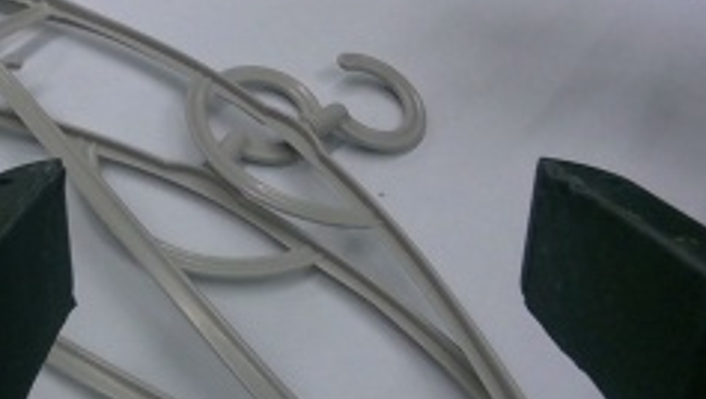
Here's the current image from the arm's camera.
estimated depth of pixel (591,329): 9.2cm
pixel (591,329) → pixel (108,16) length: 33.7cm
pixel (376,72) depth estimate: 36.7cm
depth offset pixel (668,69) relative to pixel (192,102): 13.5cm
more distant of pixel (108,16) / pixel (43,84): pixel (108,16)
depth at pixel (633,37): 46.1cm
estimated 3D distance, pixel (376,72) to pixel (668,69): 20.1cm
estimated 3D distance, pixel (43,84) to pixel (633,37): 37.9cm
